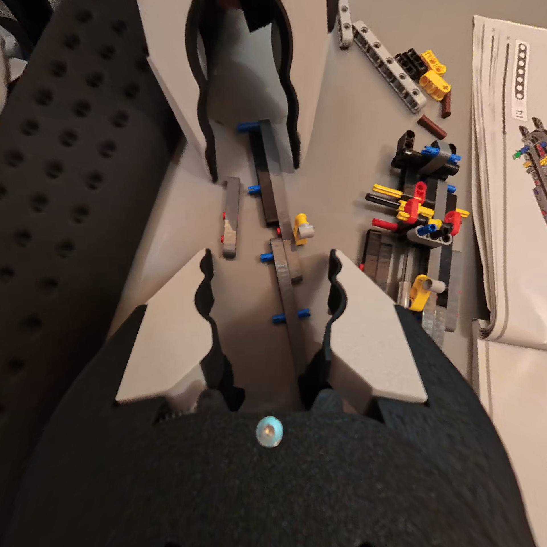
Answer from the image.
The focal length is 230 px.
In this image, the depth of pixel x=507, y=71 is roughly 0.185 m.
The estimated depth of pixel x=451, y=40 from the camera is 0.191 m.
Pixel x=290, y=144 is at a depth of 0.152 m.
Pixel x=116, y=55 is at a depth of 0.148 m.
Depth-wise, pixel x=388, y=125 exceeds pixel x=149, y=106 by 0.029 m.
